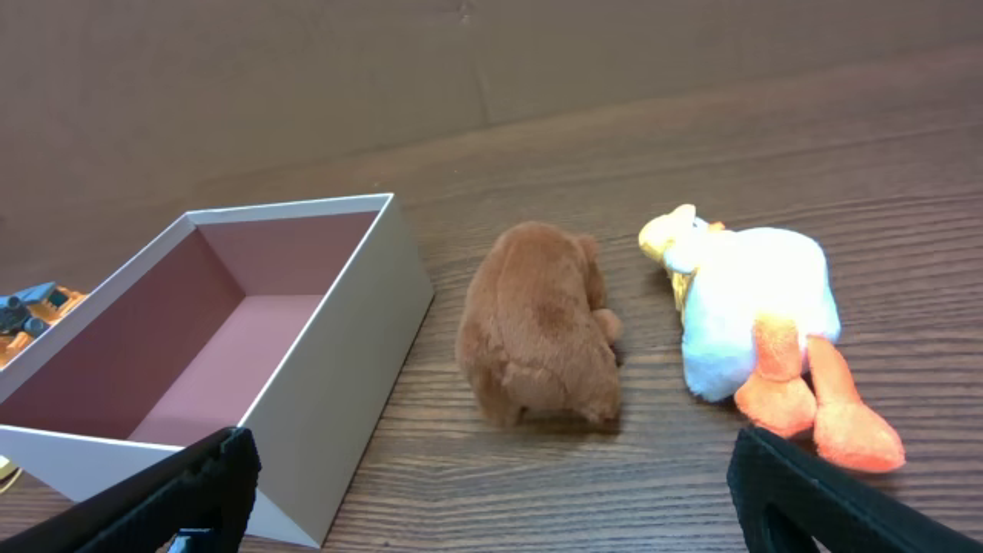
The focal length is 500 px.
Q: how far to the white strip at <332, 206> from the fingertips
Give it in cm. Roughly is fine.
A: 29 cm.
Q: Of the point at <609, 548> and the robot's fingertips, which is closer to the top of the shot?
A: The robot's fingertips.
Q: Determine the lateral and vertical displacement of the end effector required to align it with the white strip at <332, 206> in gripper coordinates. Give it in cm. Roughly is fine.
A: 11 cm left and 3 cm down.
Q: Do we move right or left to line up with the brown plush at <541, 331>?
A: Right.
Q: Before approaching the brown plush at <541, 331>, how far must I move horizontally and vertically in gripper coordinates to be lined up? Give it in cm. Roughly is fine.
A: 3 cm right and 5 cm down.
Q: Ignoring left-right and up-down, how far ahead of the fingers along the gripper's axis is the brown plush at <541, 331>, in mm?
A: 134 mm.
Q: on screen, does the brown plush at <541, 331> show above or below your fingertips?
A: Above.
